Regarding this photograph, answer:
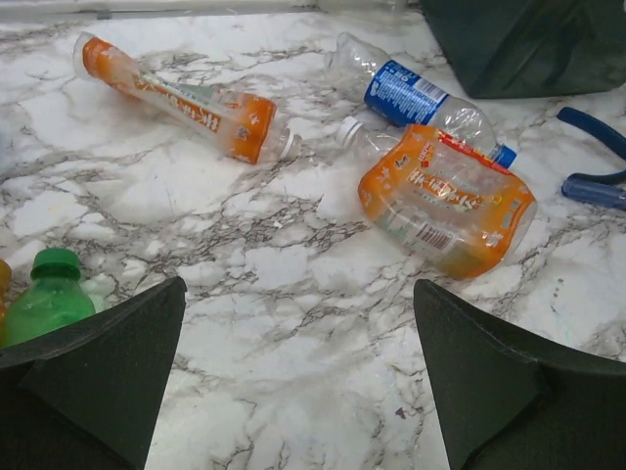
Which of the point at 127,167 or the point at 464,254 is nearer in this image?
the point at 464,254

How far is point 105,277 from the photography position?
0.317 m

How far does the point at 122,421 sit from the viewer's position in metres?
0.101

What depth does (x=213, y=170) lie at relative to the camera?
380 mm

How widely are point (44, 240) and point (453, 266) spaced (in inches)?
14.07

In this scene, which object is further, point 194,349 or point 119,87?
point 119,87

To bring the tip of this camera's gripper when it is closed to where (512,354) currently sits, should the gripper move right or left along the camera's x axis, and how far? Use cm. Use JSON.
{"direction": "right", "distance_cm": 4.6}

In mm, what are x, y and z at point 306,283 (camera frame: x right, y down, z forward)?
(-9, 39, 346)

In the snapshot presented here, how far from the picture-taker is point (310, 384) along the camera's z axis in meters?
0.309

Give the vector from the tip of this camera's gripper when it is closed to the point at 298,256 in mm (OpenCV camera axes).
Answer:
(-9, -4, 207)

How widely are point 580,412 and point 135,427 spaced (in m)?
0.108

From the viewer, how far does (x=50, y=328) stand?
0.253 meters

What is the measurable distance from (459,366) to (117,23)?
524 mm

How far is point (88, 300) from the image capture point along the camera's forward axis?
28.8 centimetres

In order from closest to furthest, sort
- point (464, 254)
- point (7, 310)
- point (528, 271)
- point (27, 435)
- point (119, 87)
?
point (27, 435)
point (7, 310)
point (464, 254)
point (119, 87)
point (528, 271)

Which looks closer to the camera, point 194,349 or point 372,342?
point 194,349

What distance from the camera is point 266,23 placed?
0.488 m

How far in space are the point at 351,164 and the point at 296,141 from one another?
0.067 m

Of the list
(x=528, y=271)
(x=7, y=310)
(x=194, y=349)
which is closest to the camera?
(x=7, y=310)

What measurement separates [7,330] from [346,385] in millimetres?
242

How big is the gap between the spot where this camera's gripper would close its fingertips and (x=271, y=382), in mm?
184

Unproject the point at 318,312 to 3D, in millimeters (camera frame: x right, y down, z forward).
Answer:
(2, 64, 336)

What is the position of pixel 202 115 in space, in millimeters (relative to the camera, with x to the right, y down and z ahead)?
(-102, -113, 345)

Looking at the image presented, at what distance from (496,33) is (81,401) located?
1.622ft

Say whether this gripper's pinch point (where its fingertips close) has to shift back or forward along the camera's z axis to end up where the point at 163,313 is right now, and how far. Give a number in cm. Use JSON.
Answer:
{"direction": "back", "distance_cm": 2.1}

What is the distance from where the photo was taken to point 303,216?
0.374m

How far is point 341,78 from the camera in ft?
1.441
